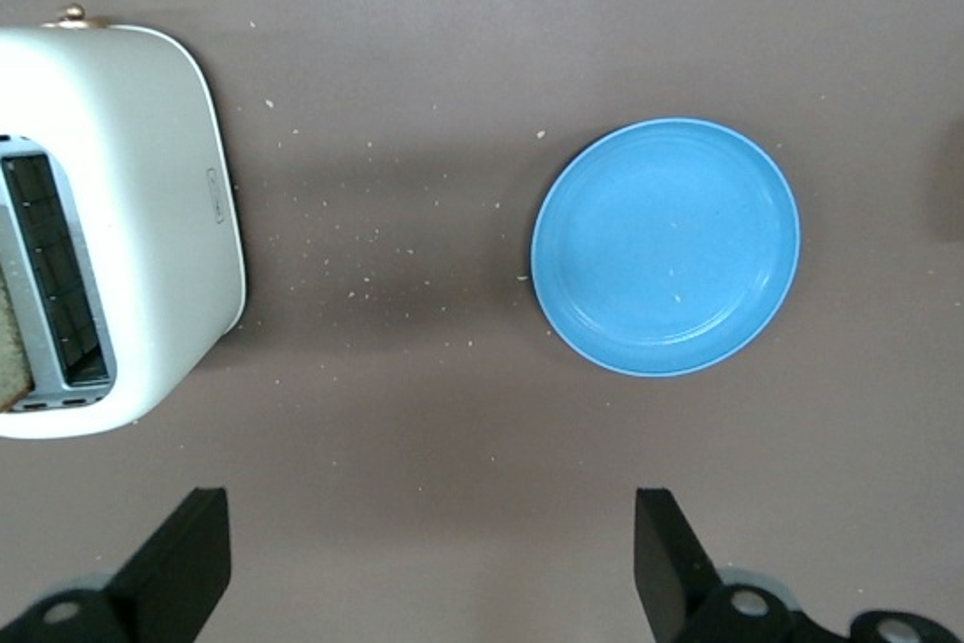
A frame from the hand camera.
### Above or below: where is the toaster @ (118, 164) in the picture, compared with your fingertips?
above

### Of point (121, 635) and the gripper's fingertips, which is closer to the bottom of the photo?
point (121, 635)

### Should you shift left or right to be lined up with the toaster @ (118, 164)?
left

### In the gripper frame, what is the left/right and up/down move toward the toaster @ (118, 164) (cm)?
left: 17.6 / up: 8.5

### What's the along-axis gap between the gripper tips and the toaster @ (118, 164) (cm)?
19.7

